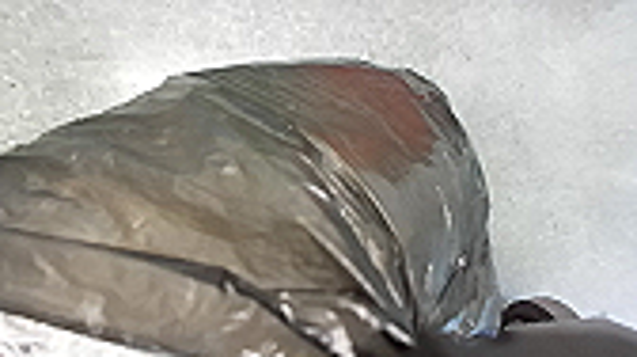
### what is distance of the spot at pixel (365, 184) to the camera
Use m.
about 0.137 m

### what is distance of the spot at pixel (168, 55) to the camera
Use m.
about 0.585 m

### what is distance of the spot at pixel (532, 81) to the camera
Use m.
about 0.846 m

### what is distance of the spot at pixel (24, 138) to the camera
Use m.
about 0.497 m

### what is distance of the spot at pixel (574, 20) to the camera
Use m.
about 0.940 m

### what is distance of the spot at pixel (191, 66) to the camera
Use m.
about 0.592 m

